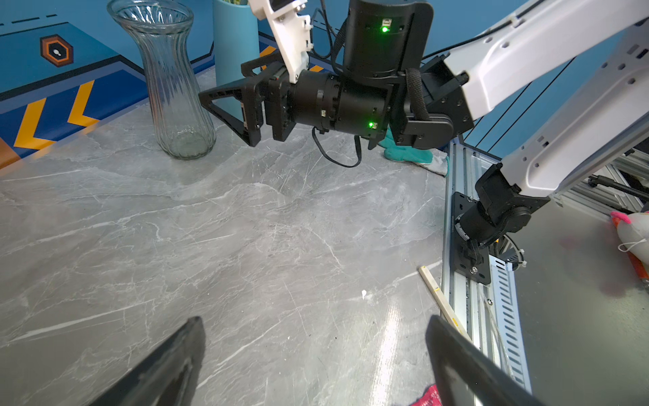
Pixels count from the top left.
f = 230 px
The vase @ [181, 116] lies ahead of the gripper tips, along the gripper axis, by 34.8 centimetres.
The TCP must translate sideways to align with the vase @ [181, 116], by 22.5 centimetres left.
Judging by the wrist camera, the tool tip reaches alignment with the vase @ [181, 116] by moving up.
